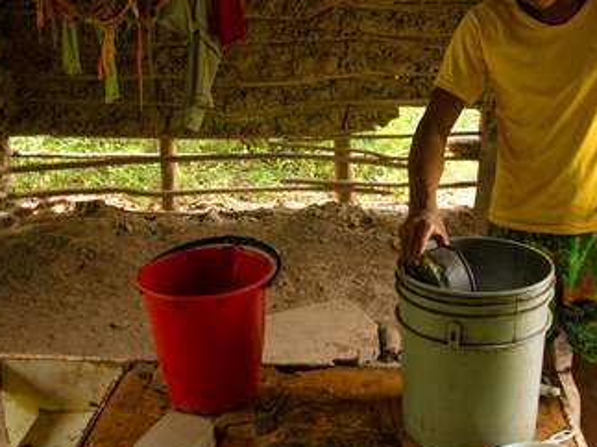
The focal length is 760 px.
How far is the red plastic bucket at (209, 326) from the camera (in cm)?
152.2
